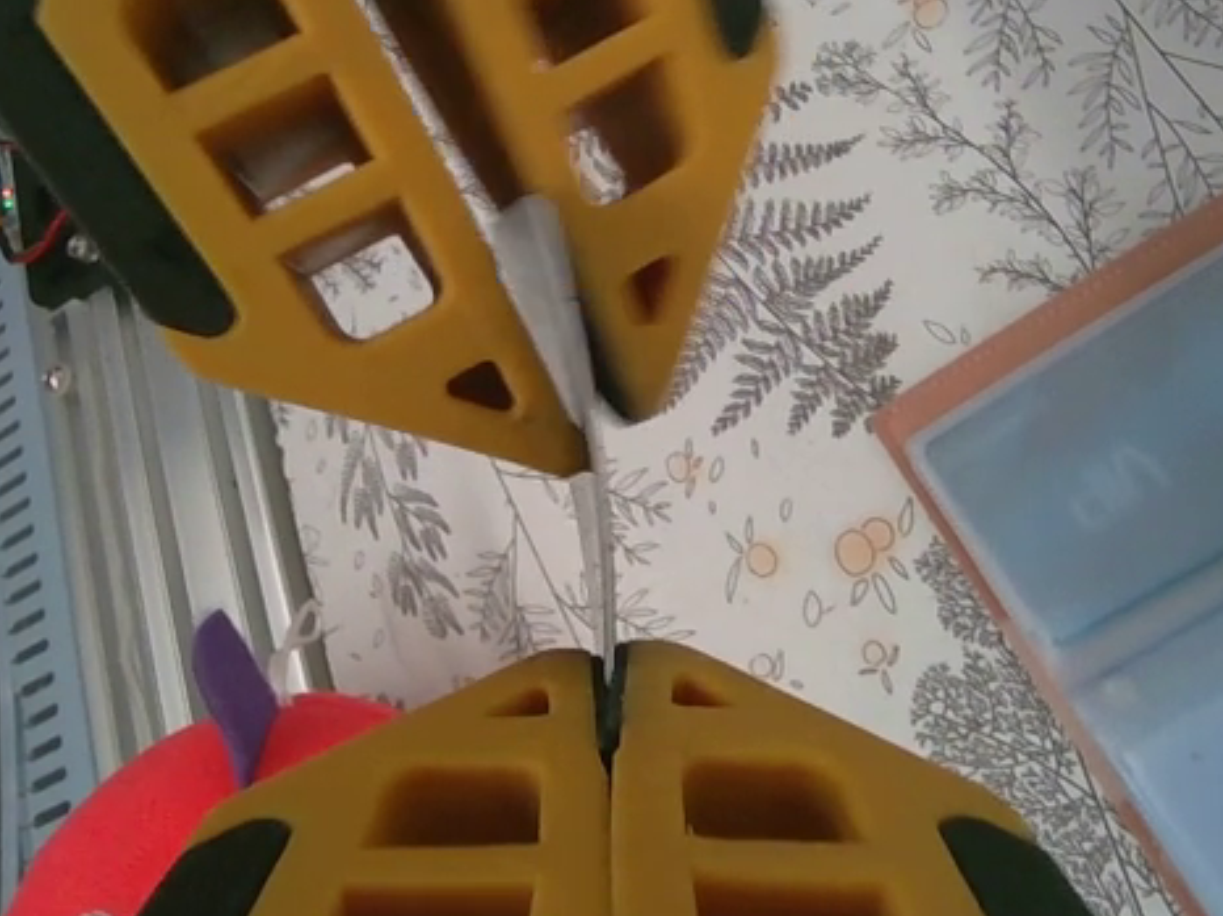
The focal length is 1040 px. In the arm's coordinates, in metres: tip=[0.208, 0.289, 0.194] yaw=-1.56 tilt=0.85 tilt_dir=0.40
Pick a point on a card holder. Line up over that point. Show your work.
Card holder: at (1182, 471)
Spot straight below the gripper: (906, 669)
Gap right in the image ≈ 0.065 m
Gap up in the image ≈ 0.041 m
Image right, in the arm's axes = (cos(yaw), sin(yaw)) = (cos(-1.56), sin(-1.56)) = (0.011, -1.000)
Image up, in the arm's axes = (-sin(yaw), cos(yaw)) = (1.000, 0.011)
Move = gap right · image right + gap up · image up = 0.065 · (0.011, -1.000) + 0.041 · (1.000, 0.011) = (0.042, -0.065) m
New position = tip + move = (0.208, 0.289) + (0.042, -0.065) = (0.250, 0.224) m
Distance to move = √(0.042² + (-0.065)²) = 0.077 m
Already lined up (within 0.02 m)? 0.077 ≥ 0.02, so no
